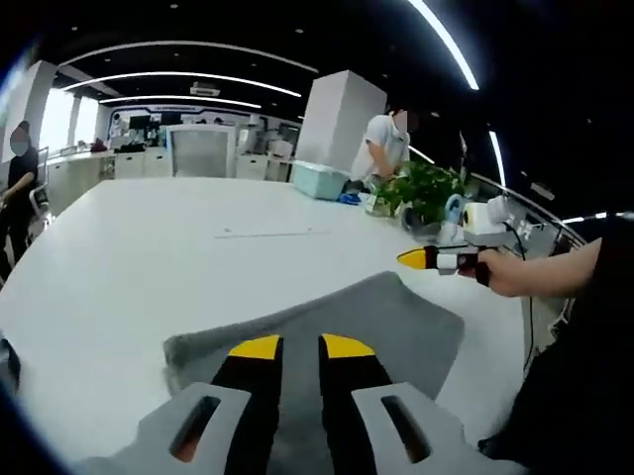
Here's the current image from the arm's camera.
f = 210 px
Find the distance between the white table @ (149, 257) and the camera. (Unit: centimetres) 25.6 cm.
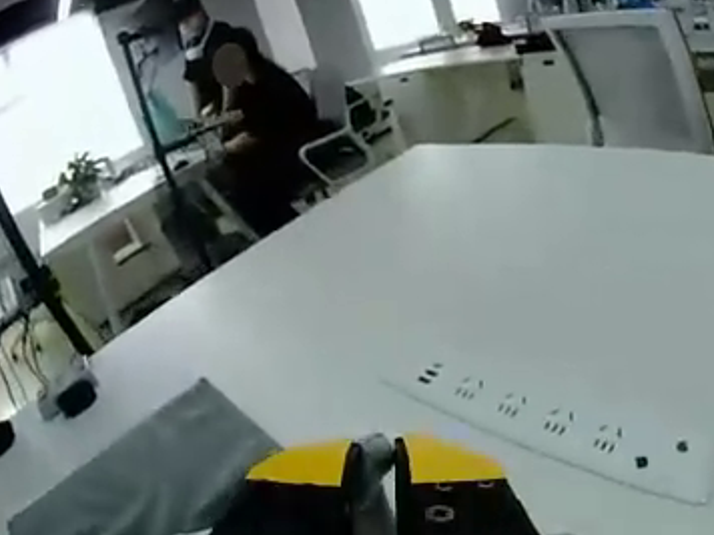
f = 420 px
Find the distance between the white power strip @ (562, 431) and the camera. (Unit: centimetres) 26.8 cm.
